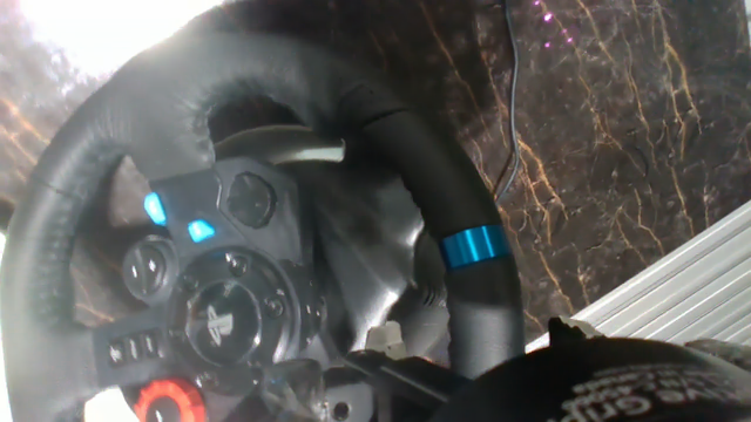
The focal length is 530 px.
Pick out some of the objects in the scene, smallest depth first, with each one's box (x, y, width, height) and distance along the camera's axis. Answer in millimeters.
- black racing steering wheel: [0, 34, 525, 387]; 259 mm
- thin black cable: [494, 0, 26, 202]; 453 mm

